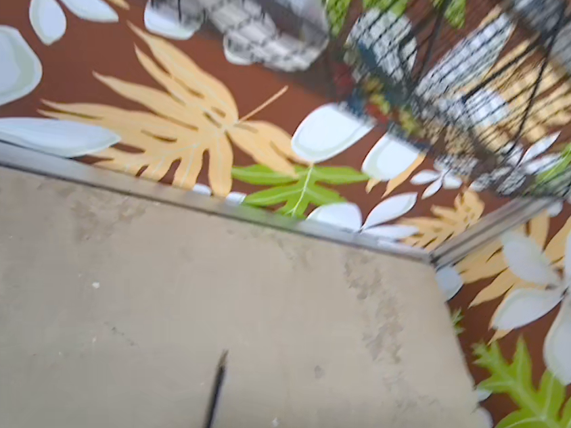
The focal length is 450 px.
whats closer to the camera the surface at 287,105 or the surface at 553,283
surface at 287,105

Which one is less deep in the scene, the surface at 461,278 or the surface at 176,275?
surface at 176,275

Give the depth of the surface at 21,314 relative to the camera. Measure in inches. Round it. Number only.
15

What's the depth to the surface at 541,239, in inches? Round it. Number only.
29

Looking at this photo, what's the depth of the surface at 42,343, in inches? Round it. Number only.
15

How far apart are the surface at 287,105 and the surface at 461,278 in real space, point to point, in inches? Round it. Number only.
21

What distance is there between the surface at 176,275 and the surface at 42,343, in inches? Round it. Number only.
5

